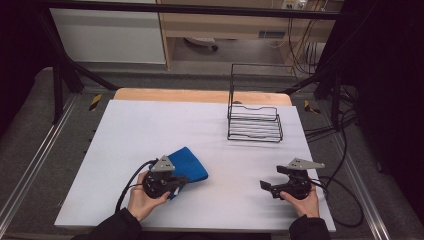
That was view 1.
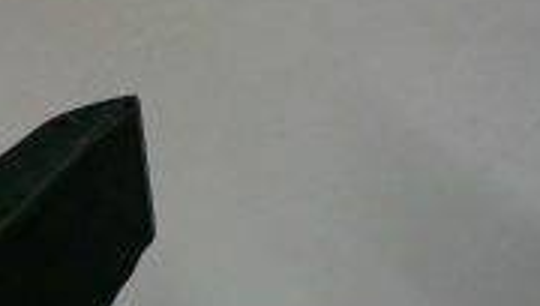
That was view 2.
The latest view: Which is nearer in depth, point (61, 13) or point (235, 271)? point (235, 271)
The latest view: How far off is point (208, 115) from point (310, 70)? approx. 3.0 cm
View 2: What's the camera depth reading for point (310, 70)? approx. 18.0 cm
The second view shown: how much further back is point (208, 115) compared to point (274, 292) approx. 3.3 cm
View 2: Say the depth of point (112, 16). approx. 22.2 cm
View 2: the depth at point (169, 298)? approx. 16.1 cm
